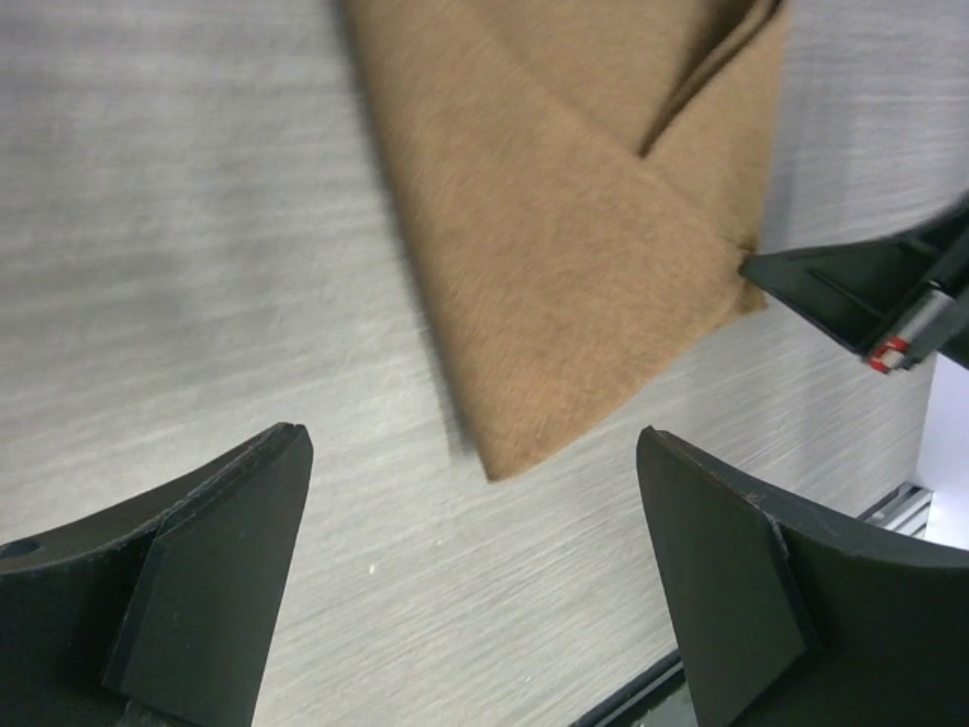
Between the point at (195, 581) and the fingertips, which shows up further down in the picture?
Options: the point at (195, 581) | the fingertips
the point at (195, 581)
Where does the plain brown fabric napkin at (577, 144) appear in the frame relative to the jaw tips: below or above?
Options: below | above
above
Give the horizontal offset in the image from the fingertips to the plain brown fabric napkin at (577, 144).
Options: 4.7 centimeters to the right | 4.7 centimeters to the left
4.7 centimeters to the right
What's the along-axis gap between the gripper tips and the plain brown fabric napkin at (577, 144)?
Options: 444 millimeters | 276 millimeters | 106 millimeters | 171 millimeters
171 millimeters
